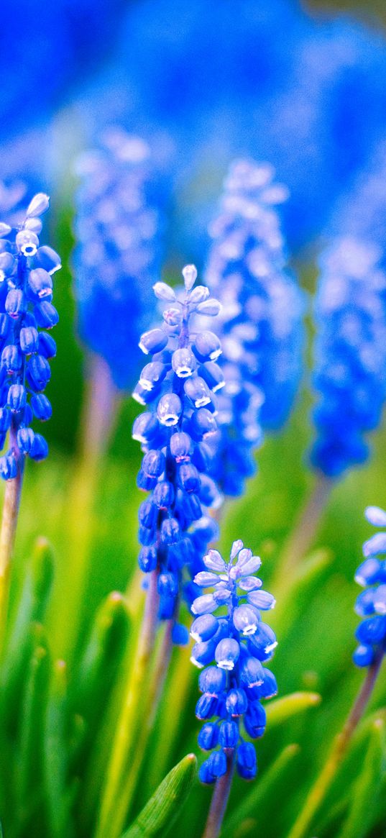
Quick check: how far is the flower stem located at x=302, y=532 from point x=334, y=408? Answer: Best guess: 37 mm.
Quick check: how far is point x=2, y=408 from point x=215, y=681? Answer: Best guess: 49 mm.
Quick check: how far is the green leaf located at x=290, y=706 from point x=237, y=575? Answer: Best guess: 37 mm.
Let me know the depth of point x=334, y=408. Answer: That's 241 mm.
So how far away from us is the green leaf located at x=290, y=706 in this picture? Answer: 190 mm.
